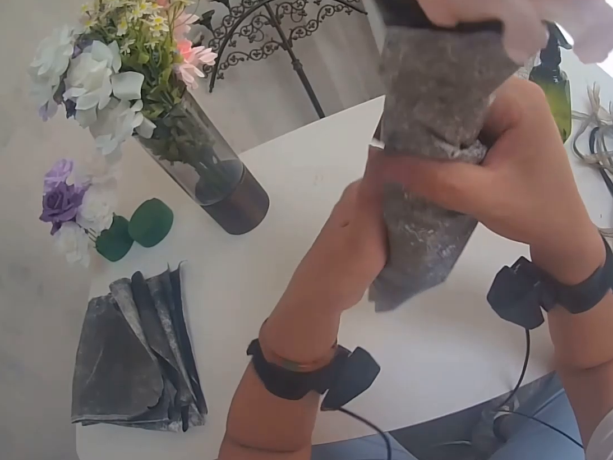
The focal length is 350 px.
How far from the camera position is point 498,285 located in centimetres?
20.5

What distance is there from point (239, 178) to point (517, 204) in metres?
0.436

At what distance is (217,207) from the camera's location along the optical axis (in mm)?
526

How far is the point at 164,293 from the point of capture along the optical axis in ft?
1.770

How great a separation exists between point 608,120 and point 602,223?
0.643ft

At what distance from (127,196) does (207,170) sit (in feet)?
1.019

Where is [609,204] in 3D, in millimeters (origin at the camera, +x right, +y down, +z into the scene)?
(411, -26, 332)

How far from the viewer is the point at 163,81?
34.2cm

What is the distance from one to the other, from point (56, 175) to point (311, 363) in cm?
59.7

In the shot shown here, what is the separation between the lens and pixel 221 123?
115.4 cm

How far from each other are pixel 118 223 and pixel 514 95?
2.412 ft

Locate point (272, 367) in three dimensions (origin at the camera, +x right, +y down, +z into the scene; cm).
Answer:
(-2.6, 10.6, 24.9)

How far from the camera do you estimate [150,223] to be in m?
0.649

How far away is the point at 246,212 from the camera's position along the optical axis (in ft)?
1.759

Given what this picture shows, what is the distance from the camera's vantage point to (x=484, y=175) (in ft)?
0.409

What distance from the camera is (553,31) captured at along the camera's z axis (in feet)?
0.943

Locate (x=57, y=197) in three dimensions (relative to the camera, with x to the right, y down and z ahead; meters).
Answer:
(-0.431, -0.049, 0.480)
